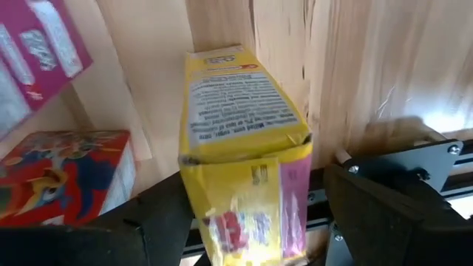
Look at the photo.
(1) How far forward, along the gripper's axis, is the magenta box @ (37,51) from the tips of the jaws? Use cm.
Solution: Approximately 1.7 cm.
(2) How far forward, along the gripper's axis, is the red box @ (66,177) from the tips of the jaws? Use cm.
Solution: Approximately 2.8 cm.
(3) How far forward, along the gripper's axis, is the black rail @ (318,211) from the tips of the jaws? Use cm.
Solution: Approximately 11.9 cm.
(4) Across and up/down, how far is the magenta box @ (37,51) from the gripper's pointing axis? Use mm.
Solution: To center the magenta box @ (37,51) on the tool axis, the gripper moves 102 mm left and 53 mm up.
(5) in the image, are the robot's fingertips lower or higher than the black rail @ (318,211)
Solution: In the image, the robot's fingertips appear higher than the black rail @ (318,211).
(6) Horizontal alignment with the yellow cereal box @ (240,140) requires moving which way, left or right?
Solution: The yellow cereal box @ (240,140)? left.
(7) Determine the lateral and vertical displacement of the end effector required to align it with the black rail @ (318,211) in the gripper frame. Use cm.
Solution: The alignment correction needed for the black rail @ (318,211) in the gripper's own frame is 7.4 cm right and 11.6 cm down.
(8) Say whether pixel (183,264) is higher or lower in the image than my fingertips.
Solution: In the image, pixel (183,264) appears lower than the fingertips.
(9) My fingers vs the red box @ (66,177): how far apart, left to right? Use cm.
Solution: Around 11.5 cm left.
